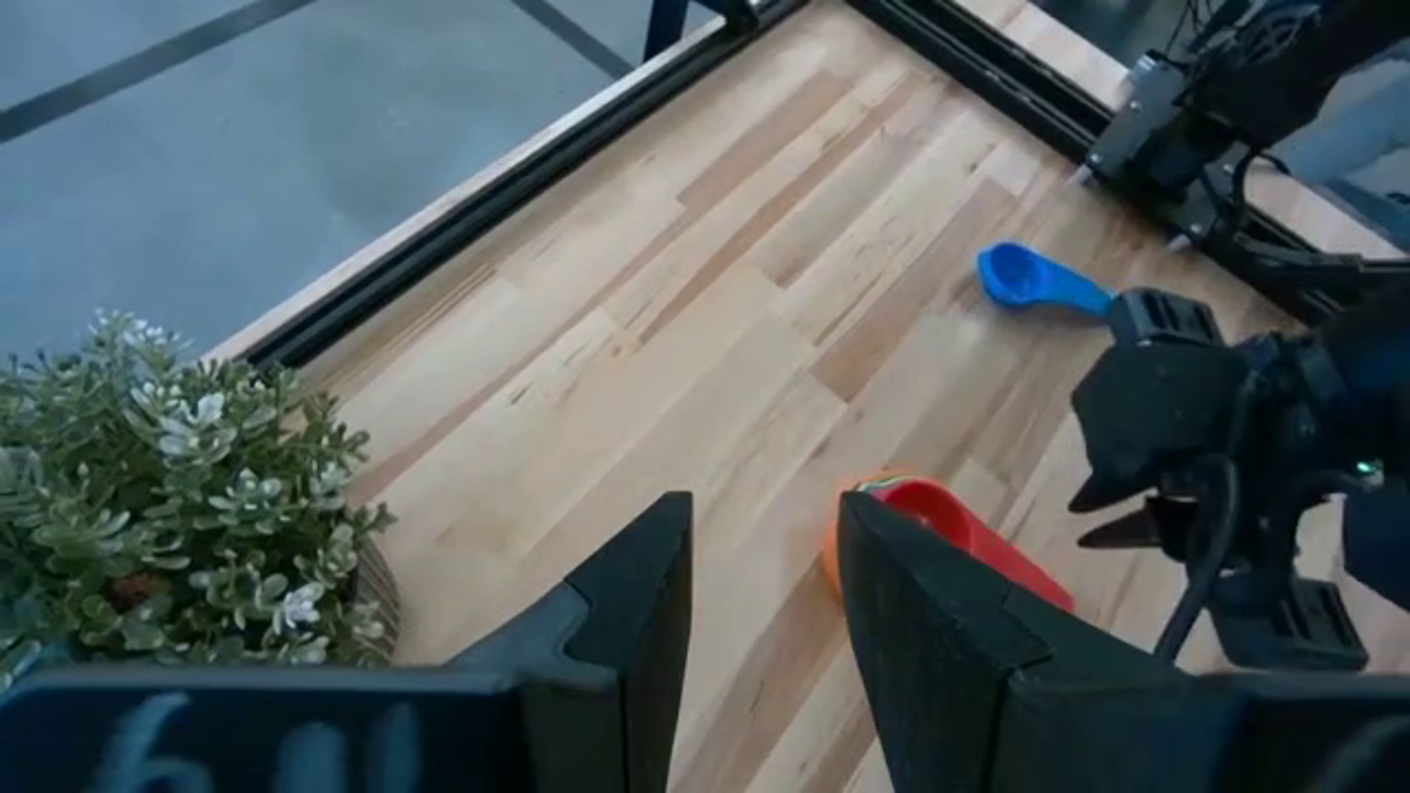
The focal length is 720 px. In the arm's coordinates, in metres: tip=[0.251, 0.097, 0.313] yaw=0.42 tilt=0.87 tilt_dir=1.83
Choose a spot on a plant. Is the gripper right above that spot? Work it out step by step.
Plant: pixel (183, 531)
Spot straight below the gripper: (619, 719)
Gap right in the image ~ -0.146 m
Gap up in the image ~ 0.031 m
Image right, in the arm's axes = (cos(yaw), sin(yaw)) = (cos(0.42), sin(0.42)) = (0.913, 0.408)
Image up, in the arm's axes = (-sin(yaw), cos(yaw)) = (-0.408, 0.913)
Move = gap right * image right + gap up * image up = -0.146 * (0.913, 0.408) + 0.031 * (-0.408, 0.913) = (-0.146, -0.031) m
New position = tip + move = (0.251, 0.097) + (-0.146, -0.031) = (0.105, 0.066) m
Length of the move = sqrt((-0.146)**2 + (-0.031)**2) = 0.149 m
Lined up (within 0.02 m)? 0.149 >= 0.02, so no
